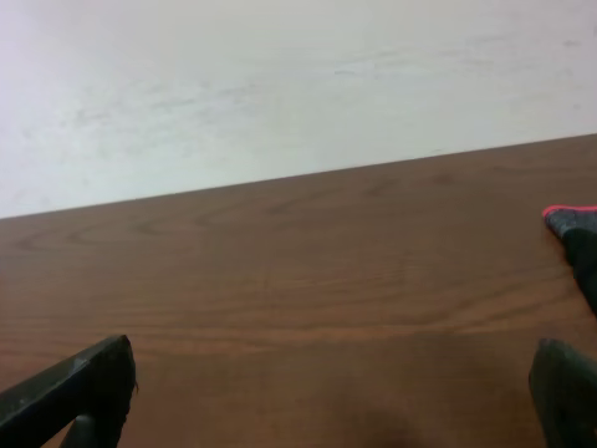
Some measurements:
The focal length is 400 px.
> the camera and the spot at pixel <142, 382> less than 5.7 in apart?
no
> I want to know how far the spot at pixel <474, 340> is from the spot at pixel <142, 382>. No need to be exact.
approximately 10 in
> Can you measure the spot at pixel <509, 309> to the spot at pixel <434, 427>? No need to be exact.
approximately 5 in
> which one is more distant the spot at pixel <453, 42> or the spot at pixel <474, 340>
the spot at pixel <453, 42>
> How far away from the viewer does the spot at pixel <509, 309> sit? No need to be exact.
approximately 12 in
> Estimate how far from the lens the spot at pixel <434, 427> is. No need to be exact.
approximately 10 in
